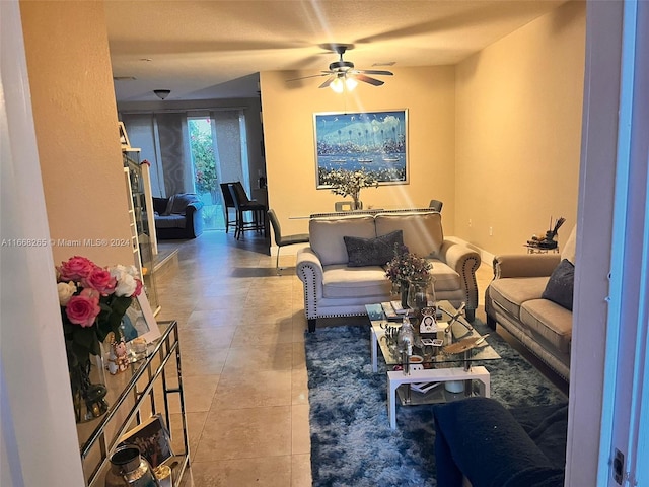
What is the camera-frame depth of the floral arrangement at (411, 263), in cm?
308.8
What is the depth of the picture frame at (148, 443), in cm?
190.5
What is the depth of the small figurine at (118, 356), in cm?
162.6
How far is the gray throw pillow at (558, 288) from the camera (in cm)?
300.6
